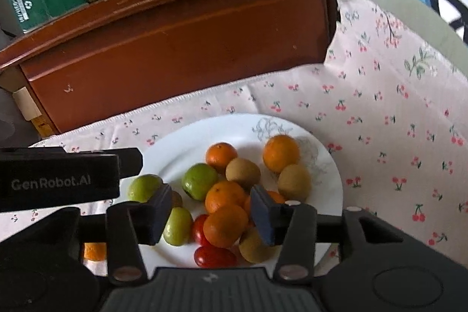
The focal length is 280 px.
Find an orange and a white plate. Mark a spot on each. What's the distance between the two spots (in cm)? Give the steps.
Orange: at (225, 226), depth ~ 17.9 cm
White plate: at (176, 150), depth ~ 29.8 cm
Difference across the image ~ 6.1 cm
Depth difference = 29.8 - 17.9 = 11.9 cm
Total distance = sqrt(difference across the image**2 + depth difference**2) = sqrt(6.1**2 + 11.9**2) = 13.4 cm
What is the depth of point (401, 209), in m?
0.183
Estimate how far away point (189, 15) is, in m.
0.318
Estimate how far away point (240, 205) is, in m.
0.211
